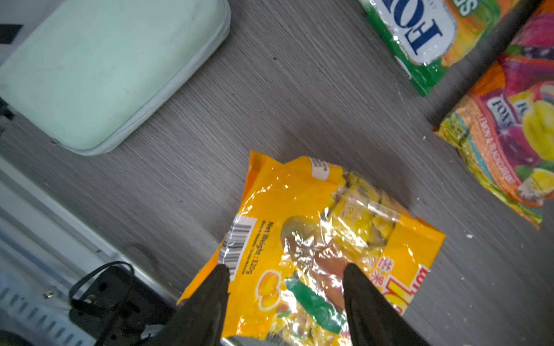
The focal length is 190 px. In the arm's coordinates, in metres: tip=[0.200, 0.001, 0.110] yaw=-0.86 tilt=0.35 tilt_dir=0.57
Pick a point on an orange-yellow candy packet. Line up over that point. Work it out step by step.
Orange-yellow candy packet: pixel (300, 203)
Going straight down, the gripper lands at: (279, 235)
Offset right in the picture ≈ 0.015 m
Offset up in the picture ≈ 0.021 m
Picture right, in the arm's axes = (cos(yaw), sin(yaw)) = (cos(-0.86), sin(-0.86)) = (0.652, -0.758)
Picture up, in the arm's axes = (-sin(yaw), cos(yaw)) = (0.758, 0.652)
Move = offset right · picture right + offset up · picture up = 0.015 · (0.652, -0.758) + 0.021 · (0.758, 0.652) = (0.026, 0.002) m
Target = tip + move = (0.200, 0.001) + (0.026, 0.002) = (0.226, 0.003) m
Distance to move = √(0.026² + 0.002²) = 0.026 m
Lined up before the move (within 0.02 m)? 0.026 ≥ 0.02, so no
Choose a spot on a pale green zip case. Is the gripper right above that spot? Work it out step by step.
Pale green zip case: pixel (104, 69)
Going straight down, the gripper lands at: (279, 235)
Offset right in the picture ≈ -0.123 m
Offset up in the picture ≈ 0.110 m
Picture right, in the arm's axes = (cos(yaw), sin(yaw)) = (cos(-0.86), sin(-0.86)) = (0.652, -0.758)
Picture up, in the arm's axes = (-sin(yaw), cos(yaw)) = (0.758, 0.652)
Move = offset right · picture right + offset up · picture up = -0.123 · (0.652, -0.758) + 0.110 · (0.758, 0.652) = (0.003, 0.165) m
Target = tip + move = (0.200, 0.001) + (0.003, 0.165) = (0.203, 0.166) m
Distance to move = √(0.003² + 0.165²) = 0.165 m
Lined up (within 0.02 m)? 0.165 ≥ 0.02, so no
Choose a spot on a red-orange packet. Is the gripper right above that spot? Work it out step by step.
Red-orange packet: pixel (509, 141)
Going straight down, the gripper lands at: (279, 235)
Offset right in the picture ≈ 0.198 m
Offset up in the picture ≈ 0.060 m
Picture right, in the arm's axes = (cos(yaw), sin(yaw)) = (cos(-0.86), sin(-0.86)) = (0.652, -0.758)
Picture up, in the arm's axes = (-sin(yaw), cos(yaw)) = (0.758, 0.652)
Move = offset right · picture right + offset up · picture up = 0.198 · (0.652, -0.758) + 0.060 · (0.758, 0.652) = (0.175, -0.111) m
Target = tip + move = (0.200, 0.001) + (0.175, -0.111) = (0.375, -0.110) m
Distance to move = √(0.175² + (-0.111)²) = 0.207 m
Lined up (within 0.02 m)? 0.207 ≥ 0.02, so no
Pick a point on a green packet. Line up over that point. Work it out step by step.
Green packet: pixel (419, 39)
Going straight down, the gripper lands at: (279, 235)
Offset right in the picture ≈ 0.113 m
Offset up in the picture ≈ 0.135 m
Picture right, in the arm's axes = (cos(yaw), sin(yaw)) = (cos(-0.86), sin(-0.86)) = (0.652, -0.758)
Picture up, in the arm's axes = (-sin(yaw), cos(yaw)) = (0.758, 0.652)
Move = offset right · picture right + offset up · picture up = 0.113 · (0.652, -0.758) + 0.135 · (0.758, 0.652) = (0.176, 0.002) m
Target = tip + move = (0.200, 0.001) + (0.176, 0.002) = (0.376, 0.003) m
Distance to move = √(0.176² + 0.002²) = 0.176 m
Lined up before the move (within 0.02 m)? 0.176 ≥ 0.02, so no
